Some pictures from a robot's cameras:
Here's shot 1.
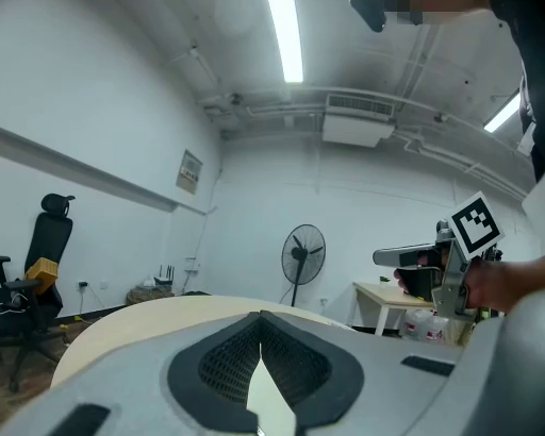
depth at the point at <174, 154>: 1.8 meters
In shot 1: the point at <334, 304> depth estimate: 2.1 meters
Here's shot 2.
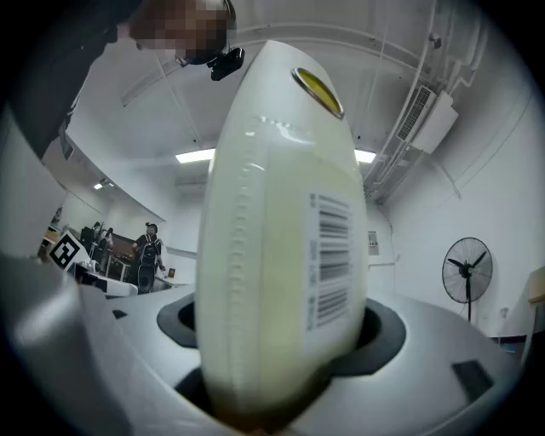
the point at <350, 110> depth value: 1.5 meters
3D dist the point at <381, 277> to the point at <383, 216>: 1.4 meters
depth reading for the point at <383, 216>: 2.6 meters
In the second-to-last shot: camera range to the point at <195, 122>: 2.0 meters
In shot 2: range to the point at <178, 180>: 3.1 meters
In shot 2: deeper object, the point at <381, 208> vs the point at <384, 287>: The point at <381, 208>
